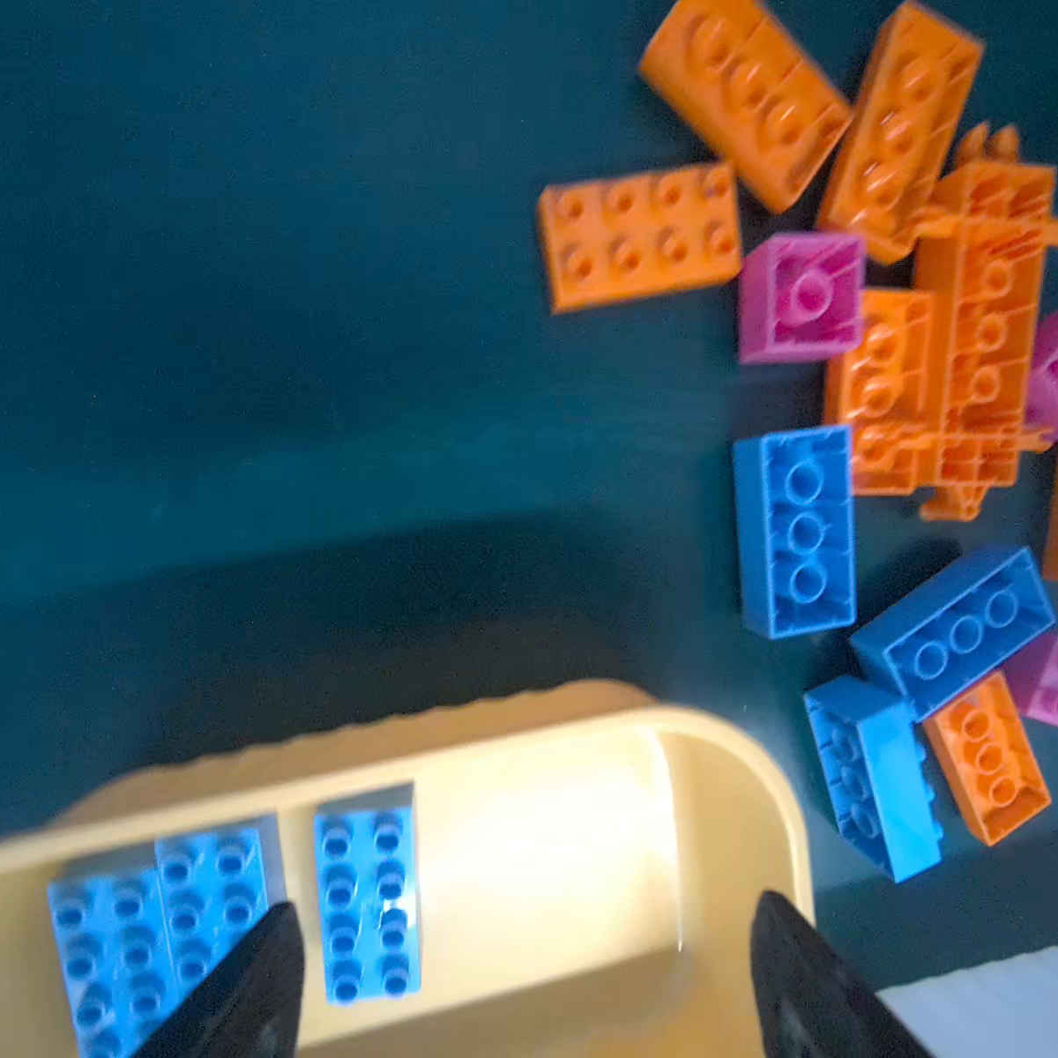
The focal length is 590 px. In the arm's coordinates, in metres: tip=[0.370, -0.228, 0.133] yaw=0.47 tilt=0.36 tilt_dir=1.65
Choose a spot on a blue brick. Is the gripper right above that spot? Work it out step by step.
Blue brick: pixel (791, 468)
Going straight down, the gripper lands at: (468, 679)
Offset right in the picture ≈ 0.107 m
Offset up in the picture ≈ 0.070 m
Picture right, in the arm's axes = (cos(yaw), sin(yaw)) = (cos(0.47), sin(0.47)) = (0.892, 0.453)
Picture up, in the arm's axes = (-sin(yaw), cos(yaw)) = (-0.453, 0.892)
Move = offset right × picture right + offset up × picture up = 0.107 × (0.892, 0.453) + 0.070 × (-0.453, 0.892) = (0.064, 0.111) m
Target = tip + move = (0.370, -0.228) + (0.064, 0.111) = (0.434, -0.117) m
Distance to move = √(0.064² + 0.111²) = 0.128 m
Lined up (within 0.02 m)? 0.128 ≥ 0.02, so no
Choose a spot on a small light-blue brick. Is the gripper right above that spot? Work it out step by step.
Small light-blue brick: pixel (873, 755)
Going straight down, the gripper lands at: (468, 679)
Offset right in the picture ≈ 0.140 m
Offset up in the picture ≈ -0.023 m
Picture right, in the arm's axes = (cos(yaw), sin(yaw)) = (cos(0.47), sin(0.47)) = (0.892, 0.453)
Picture up, in the arm's axes = (-sin(yaw), cos(yaw)) = (-0.453, 0.892)
Move = offset right × picture right + offset up × picture up = 0.140 × (0.892, 0.453) + (-0.023) × (-0.453, 0.892) = (0.135, 0.043) m
Target = tip + move = (0.370, -0.228) + (0.135, 0.043) = (0.505, -0.185) m
Distance to move = √(0.135² + 0.043²) = 0.142 m
Lined up (within 0.02 m)? 0.142 ≥ 0.02, so no
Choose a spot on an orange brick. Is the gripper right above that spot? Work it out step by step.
Orange brick: pixel (726, 63)
Going straight down, the gripper lands at: (468, 679)
Offset right in the picture ≈ 0.083 m
Offset up in the picture ≈ 0.188 m
Picture right, in the arm's axes = (cos(yaw), sin(yaw)) = (cos(0.47), sin(0.47)) = (0.892, 0.453)
Picture up, in the arm's axes = (-sin(yaw), cos(yaw)) = (-0.453, 0.892)
Move = offset right × picture right + offset up × picture up = 0.083 × (0.892, 0.453) + 0.188 × (-0.453, 0.892) = (-0.011, 0.205) m
Target = tip + move = (0.370, -0.228) + (-0.011, 0.205) = (0.359, -0.023) m
Distance to move = √((-0.011)² + 0.205²) = 0.205 m
Lined up (within 0.02 m)? 0.205 ≥ 0.02, so no
